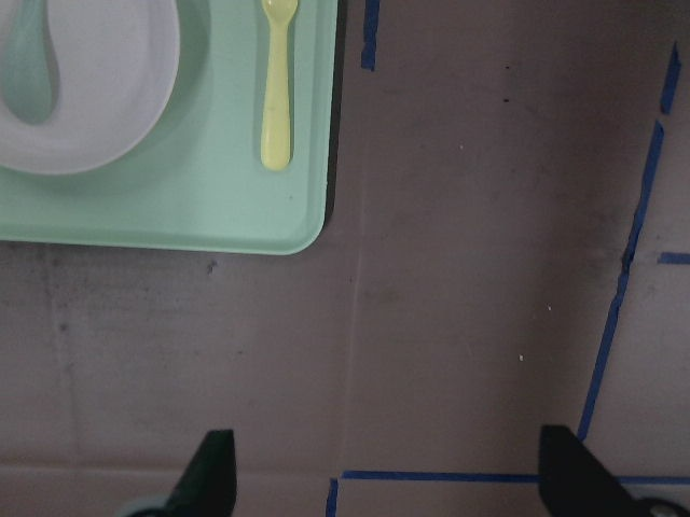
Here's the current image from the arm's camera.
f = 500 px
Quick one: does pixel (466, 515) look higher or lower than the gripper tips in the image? Lower
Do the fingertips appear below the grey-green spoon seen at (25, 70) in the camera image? Yes
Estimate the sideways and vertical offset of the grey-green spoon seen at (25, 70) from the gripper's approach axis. Left 244 mm; up 170 mm
